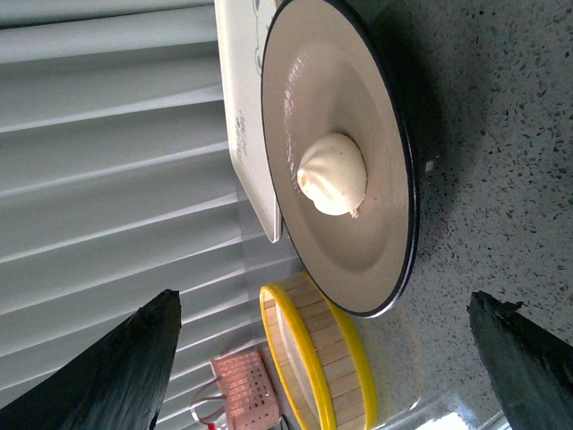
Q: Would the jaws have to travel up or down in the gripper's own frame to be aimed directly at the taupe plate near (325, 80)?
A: Up.
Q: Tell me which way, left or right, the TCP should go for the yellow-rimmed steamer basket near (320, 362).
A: Right.
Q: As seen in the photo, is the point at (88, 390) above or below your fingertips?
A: Below.
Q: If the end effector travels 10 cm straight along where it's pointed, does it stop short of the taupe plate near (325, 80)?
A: Yes.
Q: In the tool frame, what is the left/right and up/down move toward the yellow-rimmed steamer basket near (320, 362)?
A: Right by 2.7 cm; down by 24.6 cm.
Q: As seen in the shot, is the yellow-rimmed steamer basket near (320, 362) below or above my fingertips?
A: Below.
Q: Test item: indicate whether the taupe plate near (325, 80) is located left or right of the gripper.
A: Right.
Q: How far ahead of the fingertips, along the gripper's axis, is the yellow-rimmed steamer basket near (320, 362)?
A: 17.2 cm.
